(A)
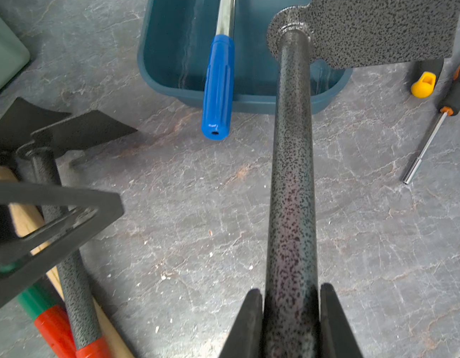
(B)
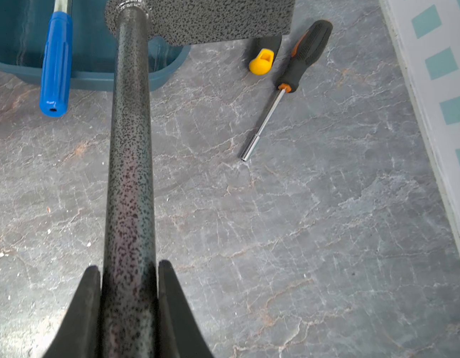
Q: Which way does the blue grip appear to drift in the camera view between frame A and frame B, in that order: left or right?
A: left
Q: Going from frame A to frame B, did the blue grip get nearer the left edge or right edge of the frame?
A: left edge
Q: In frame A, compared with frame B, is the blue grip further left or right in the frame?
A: right
